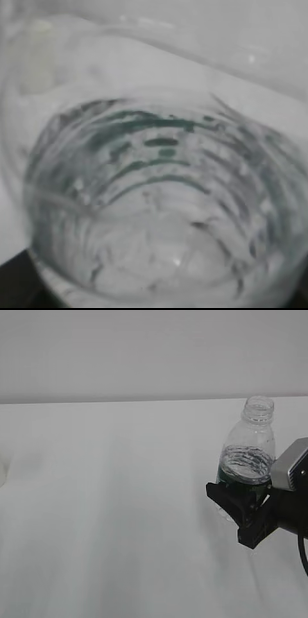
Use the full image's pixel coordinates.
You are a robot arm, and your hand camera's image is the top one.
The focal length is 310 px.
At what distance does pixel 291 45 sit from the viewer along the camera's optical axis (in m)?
0.459

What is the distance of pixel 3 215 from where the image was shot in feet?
0.906

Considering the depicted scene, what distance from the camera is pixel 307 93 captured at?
469 mm

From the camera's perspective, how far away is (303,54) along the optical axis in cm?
45.3

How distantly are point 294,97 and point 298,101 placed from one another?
11 mm

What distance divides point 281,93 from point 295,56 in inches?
2.24

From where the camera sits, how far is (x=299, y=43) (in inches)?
17.69

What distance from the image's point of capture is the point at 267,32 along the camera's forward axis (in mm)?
472

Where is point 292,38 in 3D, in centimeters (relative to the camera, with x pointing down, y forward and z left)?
(-16.9, 45.2, -20.3)

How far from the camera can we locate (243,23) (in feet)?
1.606

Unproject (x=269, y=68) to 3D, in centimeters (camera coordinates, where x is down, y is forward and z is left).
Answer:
(-13.7, 49.9, -18.5)

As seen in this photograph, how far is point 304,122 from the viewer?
0.410 meters
